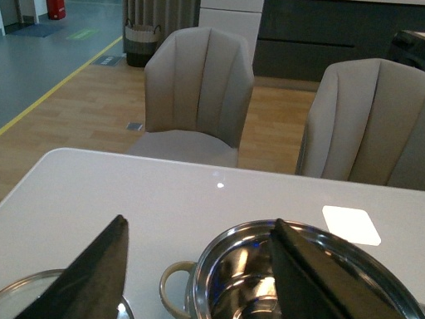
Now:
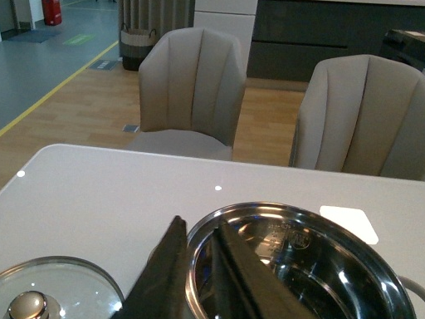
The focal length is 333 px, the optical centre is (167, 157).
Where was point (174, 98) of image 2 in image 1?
[180, 98]
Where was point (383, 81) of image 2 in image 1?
[394, 86]
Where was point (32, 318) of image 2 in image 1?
out of view
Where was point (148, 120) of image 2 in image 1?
[153, 121]
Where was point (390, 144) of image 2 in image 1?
[399, 150]
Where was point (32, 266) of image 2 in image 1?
[38, 279]
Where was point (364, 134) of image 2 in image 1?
[373, 140]
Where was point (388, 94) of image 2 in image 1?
[399, 99]
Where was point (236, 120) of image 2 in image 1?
[242, 122]
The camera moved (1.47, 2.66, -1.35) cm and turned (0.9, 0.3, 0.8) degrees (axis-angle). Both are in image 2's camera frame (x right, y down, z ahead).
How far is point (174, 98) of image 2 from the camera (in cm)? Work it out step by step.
In image 1: (180, 98)
Lens distortion: small
Without the rotation = (180, 98) rotated by (-0.9, -0.3, -0.8) degrees = (177, 103)
Disparity in y = 103 - 98 = 5 px, too small to triangulate
Depth by eye: about 156.3 cm
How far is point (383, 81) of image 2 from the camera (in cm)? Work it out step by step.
In image 1: (394, 86)
Lens distortion: small
Without the rotation = (394, 86) rotated by (-0.9, -0.3, -0.8) degrees = (390, 89)
Disparity in y = 89 - 81 = 8 px, too small to triangulate
Depth by eye: about 108.1 cm
